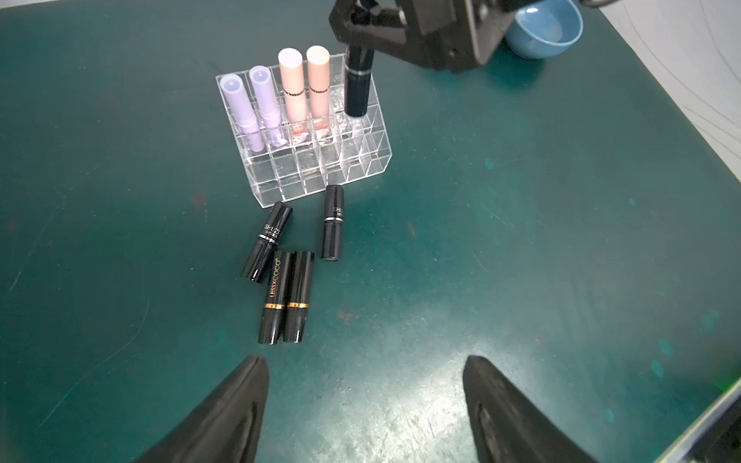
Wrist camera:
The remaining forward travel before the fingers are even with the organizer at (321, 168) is 22 cm.
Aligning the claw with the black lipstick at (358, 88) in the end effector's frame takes 1 cm to the left and 9 cm up.
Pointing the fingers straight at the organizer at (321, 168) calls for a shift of 5 cm to the left and 1 cm up.
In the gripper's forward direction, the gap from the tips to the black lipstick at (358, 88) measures 13 cm.
